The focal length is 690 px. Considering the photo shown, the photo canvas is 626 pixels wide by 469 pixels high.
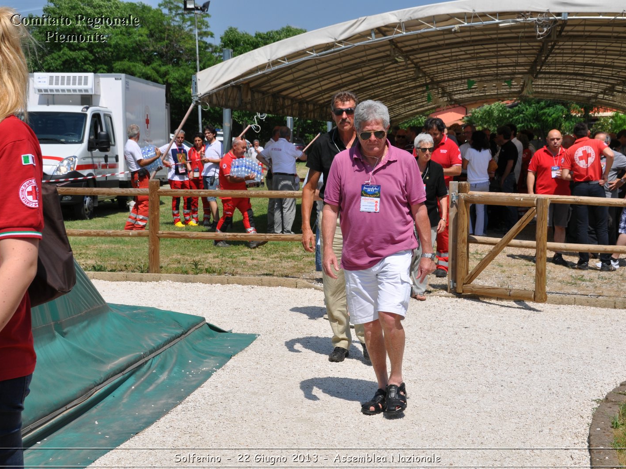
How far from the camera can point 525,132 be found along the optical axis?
15.2 metres

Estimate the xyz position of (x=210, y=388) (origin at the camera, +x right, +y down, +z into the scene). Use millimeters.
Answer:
(-748, 1120, 4998)

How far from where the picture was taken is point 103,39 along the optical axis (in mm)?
38719

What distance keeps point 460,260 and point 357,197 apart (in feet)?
13.2

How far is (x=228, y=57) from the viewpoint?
16.0m

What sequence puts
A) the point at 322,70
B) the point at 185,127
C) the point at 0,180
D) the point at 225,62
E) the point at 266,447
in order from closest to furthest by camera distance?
1. the point at 0,180
2. the point at 266,447
3. the point at 225,62
4. the point at 322,70
5. the point at 185,127

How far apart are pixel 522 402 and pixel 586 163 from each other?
6.10 metres

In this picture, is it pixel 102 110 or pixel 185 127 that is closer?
pixel 102 110

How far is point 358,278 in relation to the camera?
449 centimetres

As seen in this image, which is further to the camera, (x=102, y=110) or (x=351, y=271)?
(x=102, y=110)

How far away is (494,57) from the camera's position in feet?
57.1

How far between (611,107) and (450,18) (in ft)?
52.6

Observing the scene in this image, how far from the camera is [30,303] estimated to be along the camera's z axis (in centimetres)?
203

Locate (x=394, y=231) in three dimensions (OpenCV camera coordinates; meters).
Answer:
(0.52, -0.02, 4.40)

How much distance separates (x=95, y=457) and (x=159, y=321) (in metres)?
2.37

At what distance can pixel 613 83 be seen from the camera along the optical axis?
20.9 m

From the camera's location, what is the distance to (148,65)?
51340 millimetres

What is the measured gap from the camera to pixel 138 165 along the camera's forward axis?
530 inches

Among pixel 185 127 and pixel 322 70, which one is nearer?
pixel 322 70

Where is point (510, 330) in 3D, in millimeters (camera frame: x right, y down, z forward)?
(1972, 956, 6879)

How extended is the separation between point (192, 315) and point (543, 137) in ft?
112

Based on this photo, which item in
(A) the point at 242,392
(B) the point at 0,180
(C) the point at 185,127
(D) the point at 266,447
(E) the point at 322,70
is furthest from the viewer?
(C) the point at 185,127

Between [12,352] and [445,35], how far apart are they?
43.0ft
